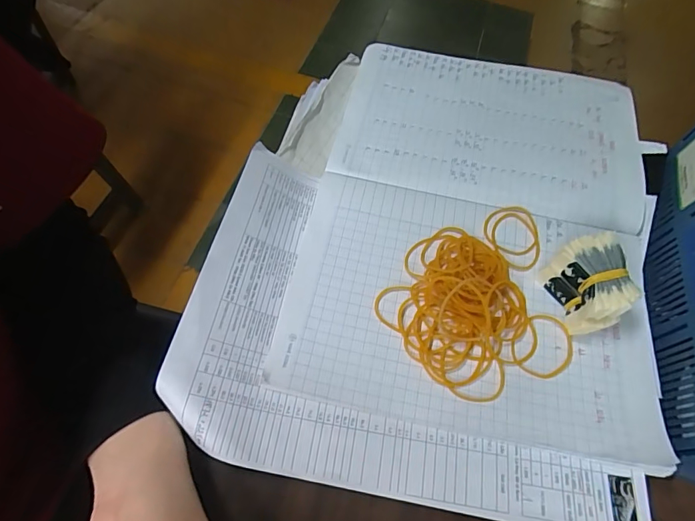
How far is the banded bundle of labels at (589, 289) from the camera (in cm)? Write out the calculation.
Endpoints: (572, 240), (607, 327)
Real span ~ 6.3 cm
Span in the image = sqrt((607 - 572)**2 + (327 - 240)**2) = 94 px
Focal length ~ 440 px
Distance = focal length * real span / span in the image = 440 * 6.3 / 94 = 29.5 cm
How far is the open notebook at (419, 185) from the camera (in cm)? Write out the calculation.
Endpoints: (265, 367), (675, 455)
Real span ~ 32.0 cm
Span in the image = sqrt((675 - 265)**2 + (455 - 367)**2) = 419 px
Distance = focal length * real span / span in the image = 440 * 32.0 / 419 = 33.6 cm
